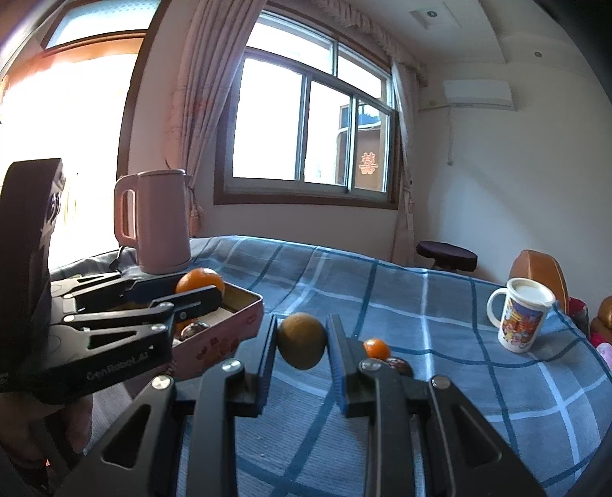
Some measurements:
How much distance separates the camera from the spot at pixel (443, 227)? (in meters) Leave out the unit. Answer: 2.19
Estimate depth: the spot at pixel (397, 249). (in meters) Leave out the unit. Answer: 2.40
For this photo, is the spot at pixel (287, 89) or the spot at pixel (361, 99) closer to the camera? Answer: spot at pixel (287, 89)
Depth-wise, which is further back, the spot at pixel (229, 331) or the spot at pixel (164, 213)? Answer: spot at pixel (164, 213)
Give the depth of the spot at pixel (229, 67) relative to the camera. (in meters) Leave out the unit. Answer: 0.88
